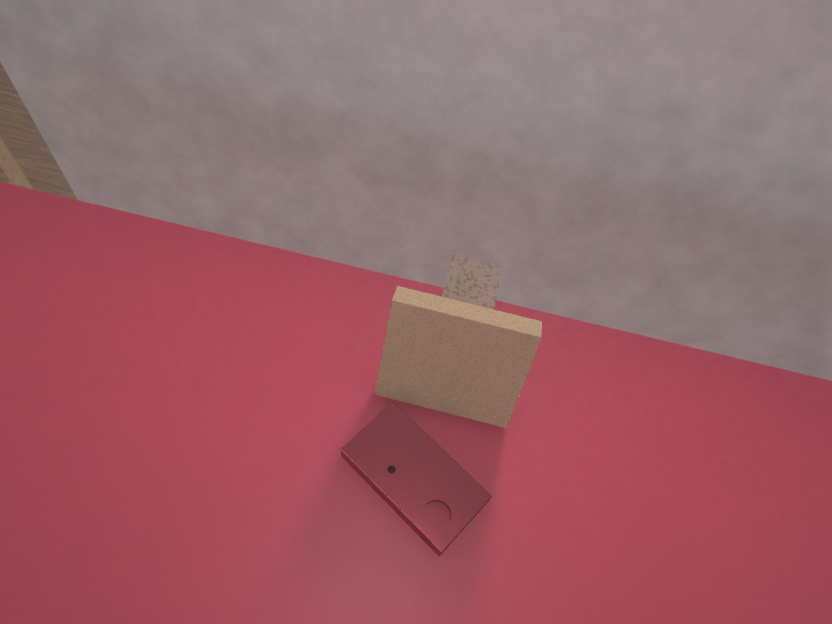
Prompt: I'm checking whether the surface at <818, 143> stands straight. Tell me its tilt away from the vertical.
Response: around 0 deg

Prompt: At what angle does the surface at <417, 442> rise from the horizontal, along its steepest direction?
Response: around 0 deg

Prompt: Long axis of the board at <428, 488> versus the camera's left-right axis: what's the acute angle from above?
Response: around 44 deg

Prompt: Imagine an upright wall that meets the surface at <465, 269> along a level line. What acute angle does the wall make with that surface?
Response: around 90 deg

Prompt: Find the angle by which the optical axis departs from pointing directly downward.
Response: around 32 deg

